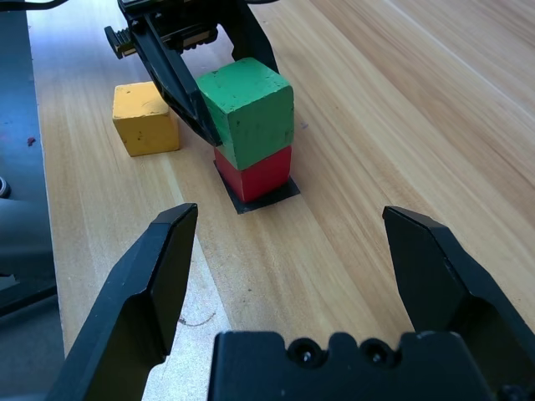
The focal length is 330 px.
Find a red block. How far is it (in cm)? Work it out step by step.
Location: (252, 183)
Opposite edges: (222, 176), (288, 173)
Size in the image = √((288 - 222)² + (176 - 173)²) = 66 px
Real size ≈ 4.9 cm
Distance from the camera = focal length · real size / size in the image = 330 · 4.9 / 66 = 24.5 cm
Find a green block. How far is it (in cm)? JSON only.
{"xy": [247, 98], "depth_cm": 17.5}
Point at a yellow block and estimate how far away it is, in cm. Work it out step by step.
Location: (145, 123)
Opposite edges: (140, 83), (150, 153)
Size in the image = √((150 - 140)² + (153 - 83)²) = 71 px
Real size ≈ 5.4 cm
Distance from the camera = focal length · real size / size in the image = 330 · 5.4 / 71 = 25.1 cm
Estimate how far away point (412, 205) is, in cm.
23.7
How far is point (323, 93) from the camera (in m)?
0.309
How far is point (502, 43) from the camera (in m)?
0.349
